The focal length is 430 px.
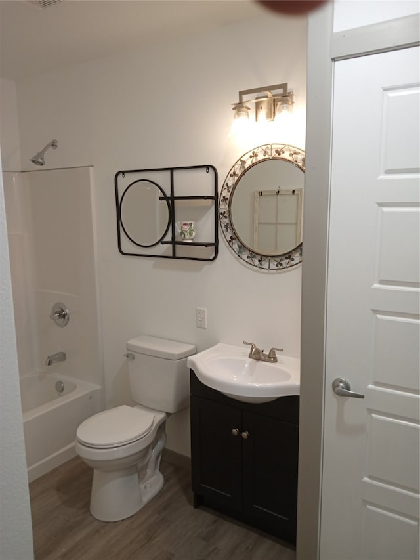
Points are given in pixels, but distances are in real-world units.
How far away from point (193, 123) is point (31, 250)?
5.79 feet

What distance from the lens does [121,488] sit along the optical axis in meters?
2.38

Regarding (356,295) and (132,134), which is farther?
(132,134)

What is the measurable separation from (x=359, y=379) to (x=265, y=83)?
5.00 ft

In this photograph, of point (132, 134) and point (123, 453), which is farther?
point (132, 134)

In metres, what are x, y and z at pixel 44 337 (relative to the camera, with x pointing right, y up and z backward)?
(-1.32, -0.46, -3.47)

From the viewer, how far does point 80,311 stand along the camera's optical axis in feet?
10.5

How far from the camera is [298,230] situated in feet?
7.18

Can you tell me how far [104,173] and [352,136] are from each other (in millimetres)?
1897

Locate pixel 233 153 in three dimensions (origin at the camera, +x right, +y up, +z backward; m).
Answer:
(0.13, 0.69, -2.35)

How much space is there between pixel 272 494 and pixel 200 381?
65cm

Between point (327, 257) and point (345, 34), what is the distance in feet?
2.46

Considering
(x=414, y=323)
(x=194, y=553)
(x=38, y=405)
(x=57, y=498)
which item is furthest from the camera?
(x=38, y=405)

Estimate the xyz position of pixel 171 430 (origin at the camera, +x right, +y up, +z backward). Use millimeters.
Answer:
(-256, -1006, -2883)

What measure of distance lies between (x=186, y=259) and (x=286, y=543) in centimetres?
160

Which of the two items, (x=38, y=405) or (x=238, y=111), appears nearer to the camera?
(x=238, y=111)

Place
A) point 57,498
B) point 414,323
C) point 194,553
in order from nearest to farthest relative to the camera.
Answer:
point 414,323, point 194,553, point 57,498

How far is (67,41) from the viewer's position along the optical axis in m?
2.50

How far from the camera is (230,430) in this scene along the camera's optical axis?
2.23 metres

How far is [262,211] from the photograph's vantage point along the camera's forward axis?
2.28 meters

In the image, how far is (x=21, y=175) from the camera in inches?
132

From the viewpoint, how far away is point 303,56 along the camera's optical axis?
6.82ft

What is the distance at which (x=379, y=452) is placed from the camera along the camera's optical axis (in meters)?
1.57
